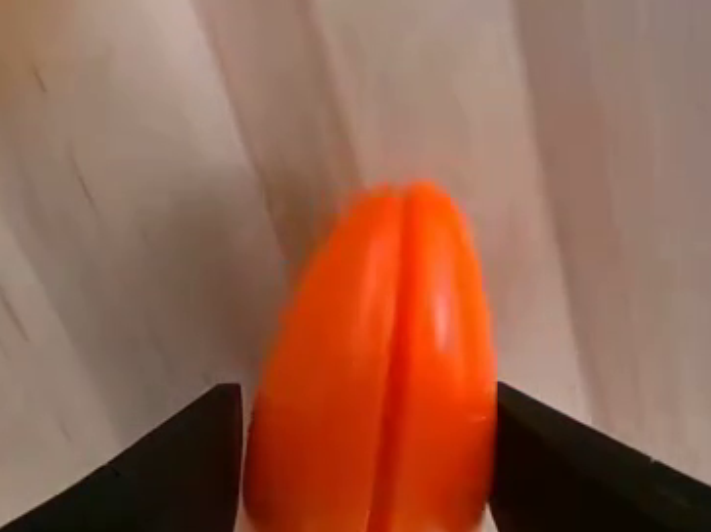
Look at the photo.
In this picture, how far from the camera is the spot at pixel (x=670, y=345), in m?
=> It's about 0.116 metres away.
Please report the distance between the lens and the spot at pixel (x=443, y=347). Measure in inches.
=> It's about 3.3 inches away.
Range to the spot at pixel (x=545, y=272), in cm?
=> Estimated at 11.1 centimetres.
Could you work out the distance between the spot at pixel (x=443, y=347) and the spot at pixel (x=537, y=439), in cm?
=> Roughly 1.7 centimetres.
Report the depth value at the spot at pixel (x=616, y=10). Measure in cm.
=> 9.7 centimetres, roughly.
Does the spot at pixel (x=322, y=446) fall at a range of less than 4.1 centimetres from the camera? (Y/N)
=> N
